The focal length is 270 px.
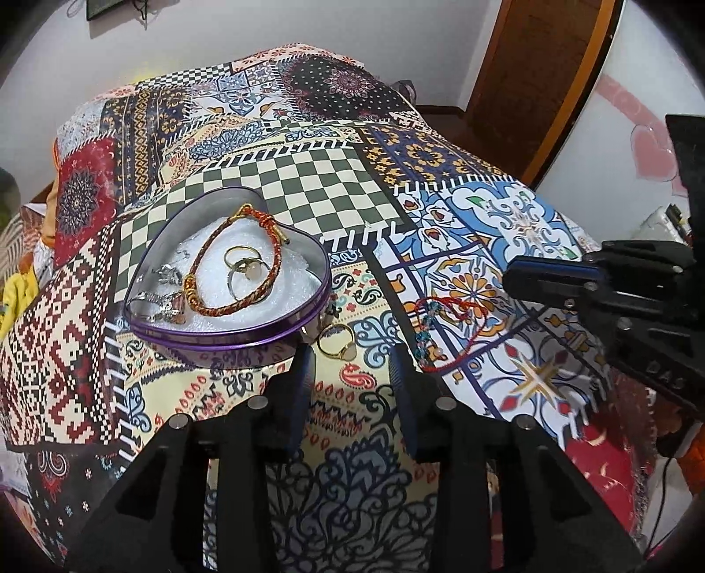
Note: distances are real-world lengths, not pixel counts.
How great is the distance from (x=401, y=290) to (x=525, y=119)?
1831 mm

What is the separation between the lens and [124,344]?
0.378 feet

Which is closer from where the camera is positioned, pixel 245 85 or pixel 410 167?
pixel 410 167

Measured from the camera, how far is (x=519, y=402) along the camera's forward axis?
0.358 ft

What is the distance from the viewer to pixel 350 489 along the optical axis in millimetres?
85

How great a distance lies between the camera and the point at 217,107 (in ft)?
1.159

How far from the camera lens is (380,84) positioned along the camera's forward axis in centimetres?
49.2

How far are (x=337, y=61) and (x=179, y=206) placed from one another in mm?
585

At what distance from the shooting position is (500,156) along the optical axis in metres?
1.503

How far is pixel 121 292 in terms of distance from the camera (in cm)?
12.4

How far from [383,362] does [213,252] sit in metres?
0.105

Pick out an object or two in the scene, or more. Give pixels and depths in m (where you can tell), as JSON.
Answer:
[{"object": "braided orange bracelet", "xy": [238, 265]}, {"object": "red cord bracelet", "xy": [445, 326]}, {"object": "gold ring", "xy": [336, 340]}, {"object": "patchwork bedspread", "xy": [309, 185], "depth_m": 0.193}, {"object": "purple heart-shaped tin", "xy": [229, 335], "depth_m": 0.093}]

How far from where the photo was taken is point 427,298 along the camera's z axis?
0.150 metres

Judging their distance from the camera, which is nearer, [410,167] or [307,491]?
[307,491]

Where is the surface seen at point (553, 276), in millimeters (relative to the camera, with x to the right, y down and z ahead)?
(95, -4, 103)

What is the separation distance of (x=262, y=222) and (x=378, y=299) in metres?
0.073

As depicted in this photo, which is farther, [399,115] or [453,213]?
[399,115]

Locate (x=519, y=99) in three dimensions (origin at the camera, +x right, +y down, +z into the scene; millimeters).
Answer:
(1067, -1181, 1186)
